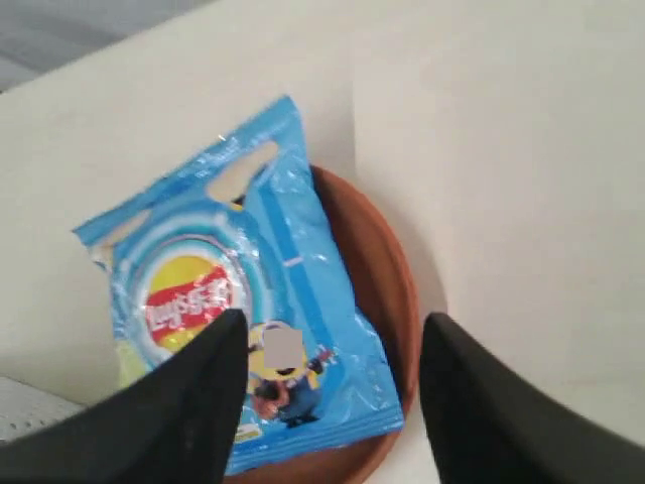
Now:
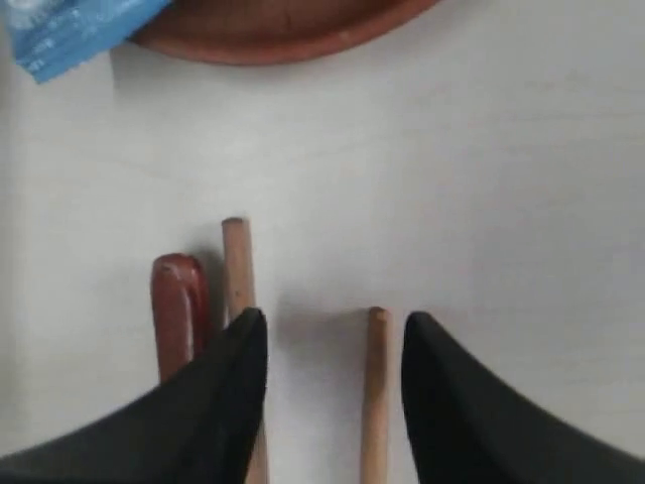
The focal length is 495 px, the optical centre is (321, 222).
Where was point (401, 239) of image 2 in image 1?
out of view
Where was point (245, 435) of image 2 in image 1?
on the gripper
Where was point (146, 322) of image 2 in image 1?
out of view
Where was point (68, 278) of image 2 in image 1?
out of view
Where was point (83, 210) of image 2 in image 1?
out of view
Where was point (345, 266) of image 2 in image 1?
out of view
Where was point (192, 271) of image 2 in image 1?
out of view
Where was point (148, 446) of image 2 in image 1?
on the gripper
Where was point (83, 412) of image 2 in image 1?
out of view
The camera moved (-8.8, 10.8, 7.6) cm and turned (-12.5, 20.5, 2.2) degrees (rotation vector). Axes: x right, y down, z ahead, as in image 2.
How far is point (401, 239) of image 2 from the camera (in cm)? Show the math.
Match in image 1: out of view, so can't triangulate
Estimated depth: about 13.4 cm
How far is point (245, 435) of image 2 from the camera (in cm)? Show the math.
Match in image 1: it moves with the camera, so can't triangulate
Estimated depth: about 9.8 cm
